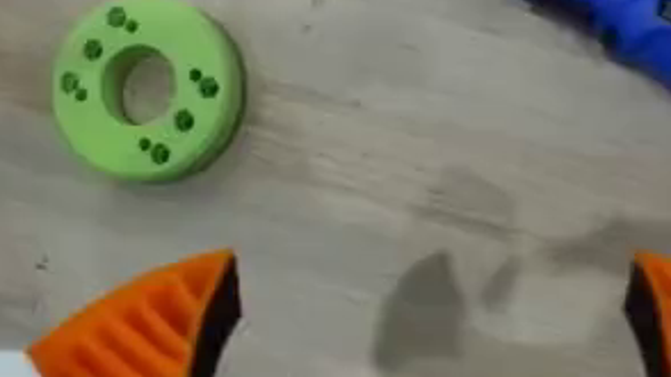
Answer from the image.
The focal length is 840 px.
<question>Determine the distance from the spot at x=649, y=1 to the green disc at x=144, y=85. Answer in millimeters. Just the number.</question>
<answer>234</answer>
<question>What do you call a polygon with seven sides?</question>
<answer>A heptagon</answer>
<question>What's the distance to the spot at x=649, y=1 from the camera position in millimeters? Just the number.</question>
<answer>324</answer>
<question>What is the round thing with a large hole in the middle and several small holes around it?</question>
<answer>It is a thick green ring, which looks like a plastic part with holes for fasteners.</answer>
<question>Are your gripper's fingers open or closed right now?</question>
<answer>My gripper is open, with its two fingers spread well apart.</answer>
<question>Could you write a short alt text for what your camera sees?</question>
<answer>A green ring with small holes lies on a pale wooden surface, with orange gripper fingers and part of a blue object at the edges.</answer>
<question>what is distance of the green disc at x=144, y=85 to the camera
Answer in millimeters. Just the number.</question>
<answer>414</answer>
<question>How far off is the spot at pixel x=304, y=323 from whoever took this picture in millimeters? Just the number.</question>
<answer>391</answer>
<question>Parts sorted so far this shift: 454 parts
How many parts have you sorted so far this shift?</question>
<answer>I have sorted 454 parts so far this shift.</answer>
